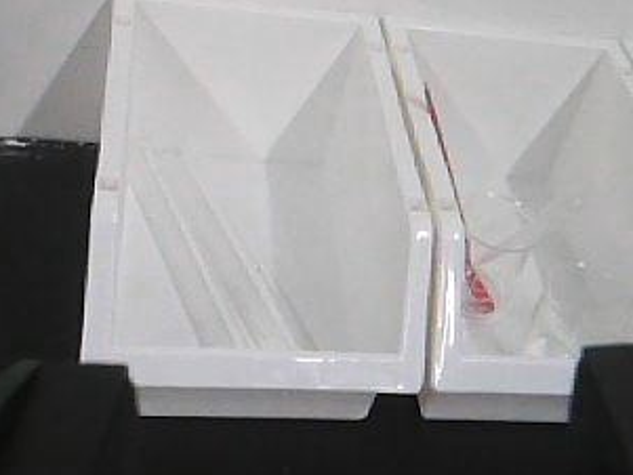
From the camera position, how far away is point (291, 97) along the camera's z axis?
2.092 ft

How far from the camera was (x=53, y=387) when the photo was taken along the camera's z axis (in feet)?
0.360

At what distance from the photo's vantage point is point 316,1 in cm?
60.9

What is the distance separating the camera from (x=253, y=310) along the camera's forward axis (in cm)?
57.5

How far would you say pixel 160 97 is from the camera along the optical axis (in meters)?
0.614

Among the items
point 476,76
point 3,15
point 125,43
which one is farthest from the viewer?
point 476,76

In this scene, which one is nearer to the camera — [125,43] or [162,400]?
[162,400]

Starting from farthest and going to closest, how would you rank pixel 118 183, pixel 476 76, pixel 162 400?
1. pixel 476 76
2. pixel 162 400
3. pixel 118 183

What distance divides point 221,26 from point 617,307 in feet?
0.917

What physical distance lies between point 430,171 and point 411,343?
89mm

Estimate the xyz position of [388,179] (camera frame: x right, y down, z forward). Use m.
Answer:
(0.036, -0.029, 0.523)

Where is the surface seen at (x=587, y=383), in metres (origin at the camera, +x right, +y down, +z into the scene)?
(0.028, 0.015, 0.106)

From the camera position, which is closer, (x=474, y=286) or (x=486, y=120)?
(x=474, y=286)

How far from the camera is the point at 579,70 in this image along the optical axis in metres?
0.647

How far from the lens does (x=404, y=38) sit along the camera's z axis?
1.986ft

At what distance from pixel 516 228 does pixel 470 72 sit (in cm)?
10.6

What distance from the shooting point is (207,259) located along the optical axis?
1.967 ft

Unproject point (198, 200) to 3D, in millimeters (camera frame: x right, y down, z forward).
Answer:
(-71, -22, 630)

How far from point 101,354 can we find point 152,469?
6.9 cm

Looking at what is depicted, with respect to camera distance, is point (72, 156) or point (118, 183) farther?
point (72, 156)

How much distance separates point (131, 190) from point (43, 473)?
52.6cm

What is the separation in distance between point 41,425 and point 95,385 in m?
0.015

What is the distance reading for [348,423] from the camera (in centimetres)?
53.5
